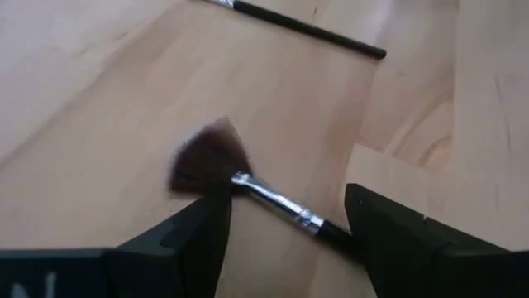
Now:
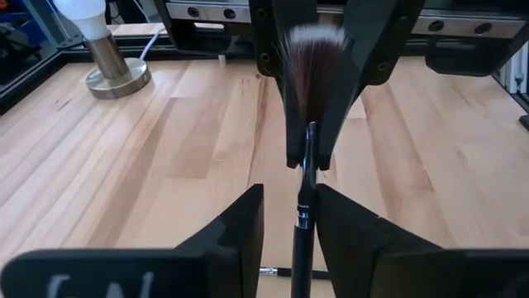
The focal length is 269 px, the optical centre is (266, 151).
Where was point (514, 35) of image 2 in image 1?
moved
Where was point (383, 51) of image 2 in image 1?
moved
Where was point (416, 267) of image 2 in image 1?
on the gripper
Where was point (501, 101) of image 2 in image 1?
out of view
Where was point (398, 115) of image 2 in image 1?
out of view
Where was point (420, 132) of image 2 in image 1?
out of view
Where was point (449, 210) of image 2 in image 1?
[455, 29]
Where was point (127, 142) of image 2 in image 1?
out of view
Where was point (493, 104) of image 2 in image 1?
out of view
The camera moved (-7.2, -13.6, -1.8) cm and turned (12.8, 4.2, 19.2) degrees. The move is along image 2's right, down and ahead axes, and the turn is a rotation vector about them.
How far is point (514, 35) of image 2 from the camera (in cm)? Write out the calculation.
In image 1: it moved, so can't triangulate
Depth by eye: about 12.6 cm
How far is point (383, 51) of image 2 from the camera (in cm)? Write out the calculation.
In image 1: it moved, so can't triangulate
Depth by eye: about 13.1 cm
